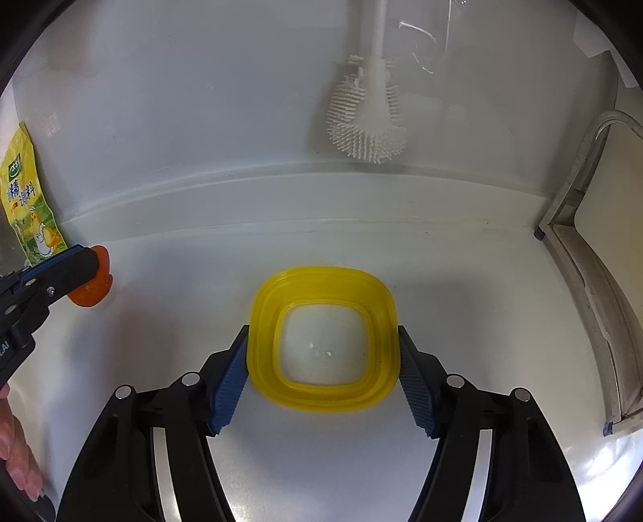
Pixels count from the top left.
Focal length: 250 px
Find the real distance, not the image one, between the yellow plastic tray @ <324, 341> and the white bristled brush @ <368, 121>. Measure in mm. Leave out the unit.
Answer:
119
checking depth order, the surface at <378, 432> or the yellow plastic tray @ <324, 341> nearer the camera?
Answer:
surface at <378, 432>
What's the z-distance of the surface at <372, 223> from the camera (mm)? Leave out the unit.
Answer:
171
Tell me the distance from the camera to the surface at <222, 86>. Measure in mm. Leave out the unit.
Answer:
100
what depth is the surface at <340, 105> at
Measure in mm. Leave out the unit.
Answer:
113
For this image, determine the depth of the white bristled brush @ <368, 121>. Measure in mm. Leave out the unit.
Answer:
113
